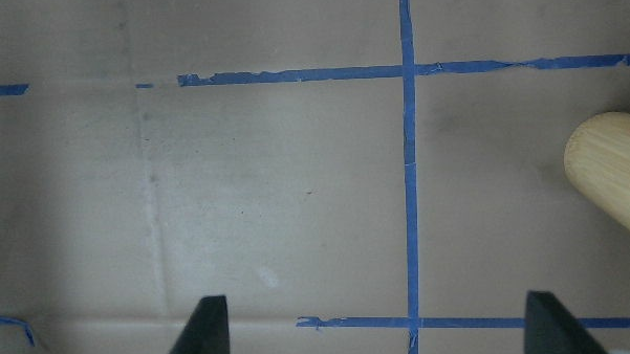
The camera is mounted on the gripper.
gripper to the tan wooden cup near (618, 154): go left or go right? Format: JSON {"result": "right"}
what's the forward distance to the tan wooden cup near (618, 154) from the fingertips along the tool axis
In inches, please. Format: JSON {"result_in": 7}
